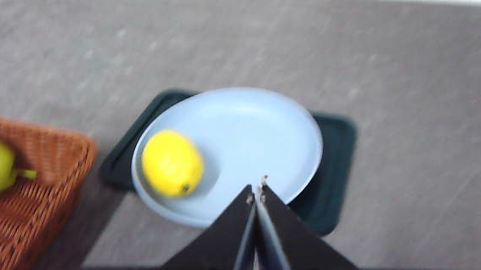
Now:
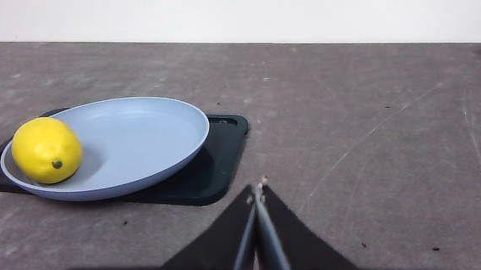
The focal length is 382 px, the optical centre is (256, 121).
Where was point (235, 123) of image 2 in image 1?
[343, 128]
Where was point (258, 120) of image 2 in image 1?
[367, 124]
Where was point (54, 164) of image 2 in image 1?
[183, 187]
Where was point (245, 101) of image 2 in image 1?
[351, 92]
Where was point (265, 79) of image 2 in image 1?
[373, 58]
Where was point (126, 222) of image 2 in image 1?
hidden
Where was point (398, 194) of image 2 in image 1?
out of view
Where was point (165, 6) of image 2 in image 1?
out of view
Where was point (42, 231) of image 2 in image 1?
[174, 245]
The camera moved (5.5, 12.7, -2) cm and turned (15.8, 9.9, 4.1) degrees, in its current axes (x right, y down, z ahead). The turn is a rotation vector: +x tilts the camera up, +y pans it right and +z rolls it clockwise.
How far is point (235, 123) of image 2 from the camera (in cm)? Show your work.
In image 1: (343, 128)
Lens distortion: small
With the camera's turn undone = (343, 128) rotated by (-15.8, -9.9, -4.1) degrees = (282, 231)
Parallax in y = 231 - 123 = 108 px
Pixels from centre = 231 - 121 = 110 px
Depth = (focal length × move down - pixels from centre × move ahead) / parallax = (382 × 12.7 - 110 × (-2)) / 108 = (4851.4 - (-220)) / 108 = 5071.4 / 108 = 47.0 cm
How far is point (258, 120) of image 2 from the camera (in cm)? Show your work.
In image 1: (367, 124)
Lens distortion: small
With the camera's turn undone = (367, 124) rotated by (-15.8, -9.9, -4.1) degrees = (304, 225)
Parallax in y = 225 - 120 = 105 px
Pixels from centre = 225 - 121 = 104 px
Depth = (focal length × move down - pixels from centre × move ahead) / parallax = (382 × 12.7 - 104 × (-2)) / 105 = (4851.4 - (-208)) / 105 = 5059.4 / 105 = 48.2 cm
